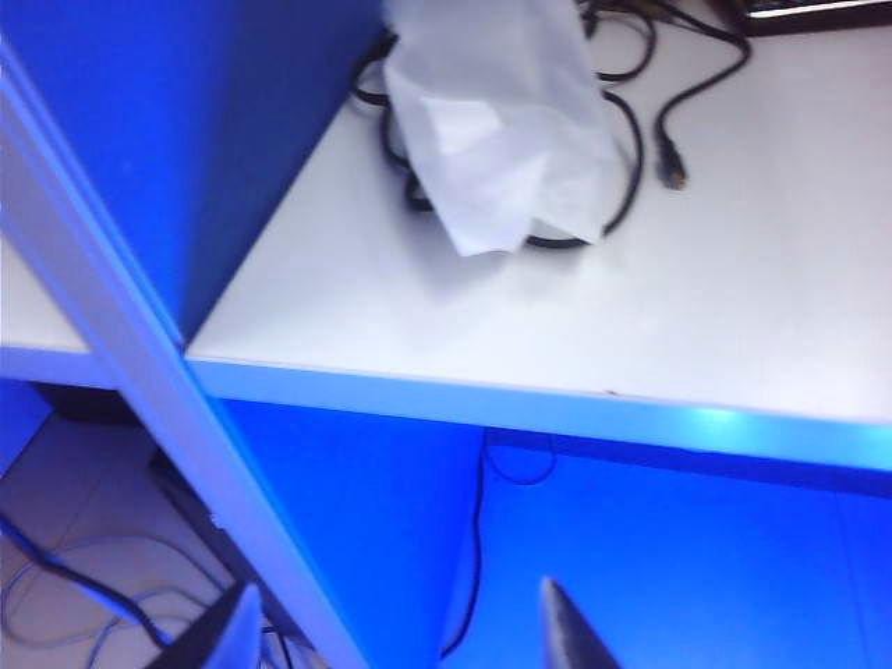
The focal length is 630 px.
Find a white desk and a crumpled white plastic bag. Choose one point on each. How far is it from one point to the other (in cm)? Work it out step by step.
White desk: pixel (726, 280), depth ≈ 25.8 cm
Crumpled white plastic bag: pixel (494, 119), depth ≈ 31.0 cm
Difference across the image ≈ 12.4 cm
Depth difference = 31.0 - 25.8 = 5.2 cm
Total distance = √(difference across the image² + depth difference²) = √(12.4² + 5.2²) = 13.4 cm
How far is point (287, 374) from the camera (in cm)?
24.5
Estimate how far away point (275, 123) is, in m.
0.314
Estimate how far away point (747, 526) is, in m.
0.798
